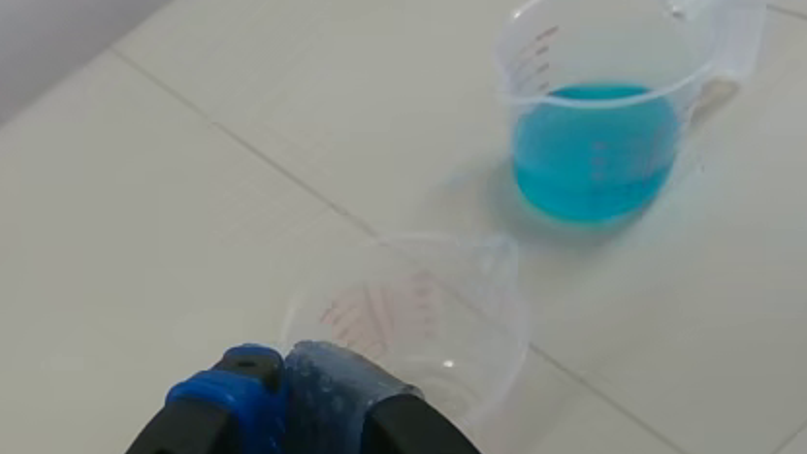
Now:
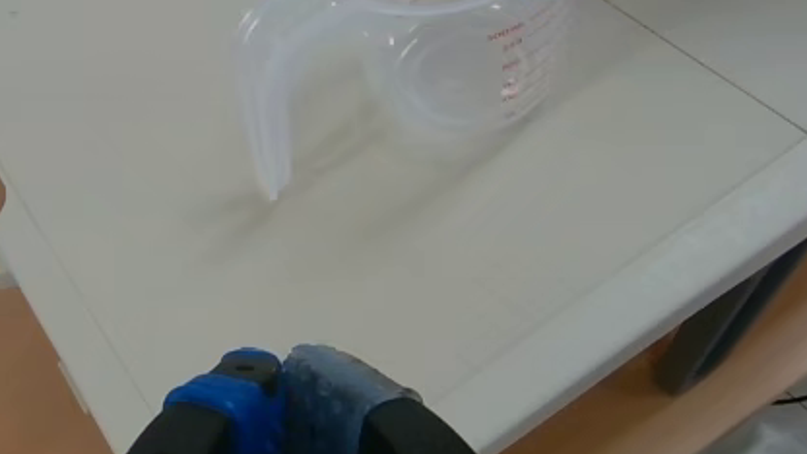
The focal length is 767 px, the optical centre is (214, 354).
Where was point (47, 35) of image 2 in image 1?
[42, 373]
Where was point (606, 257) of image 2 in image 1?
out of view
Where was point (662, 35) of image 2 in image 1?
[593, 389]
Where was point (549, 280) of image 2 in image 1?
out of view
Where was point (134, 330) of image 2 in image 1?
out of view
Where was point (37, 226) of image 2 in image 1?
out of view
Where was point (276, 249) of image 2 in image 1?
out of view
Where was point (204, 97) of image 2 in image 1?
hidden
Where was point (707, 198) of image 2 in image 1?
out of view
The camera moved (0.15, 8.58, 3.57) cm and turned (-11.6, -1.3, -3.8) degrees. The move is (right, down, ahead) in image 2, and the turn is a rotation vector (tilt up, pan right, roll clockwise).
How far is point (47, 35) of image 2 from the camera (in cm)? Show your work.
Match in image 1: (42, 373)
Lens distortion: small
Without the rotation = (42, 373) rotated by (11.6, 1.3, 3.8) degrees = (62, 206)
Disparity in y = 206 - 35 = 171 px
Pixels from centre = 206 - 354 = -148 px
Depth = (focal length * move down - pixels from centre * move ahead) / disparity = (767 * 8.58 - (-148) * 3.57) / 171 = (6580.86 - (-528.36)) / 171 = 7109.22 / 171 = 41.6 cm
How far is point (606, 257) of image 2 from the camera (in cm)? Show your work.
Match in image 1: out of view, so can't triangulate
Estimated depth ~ 27.4 cm
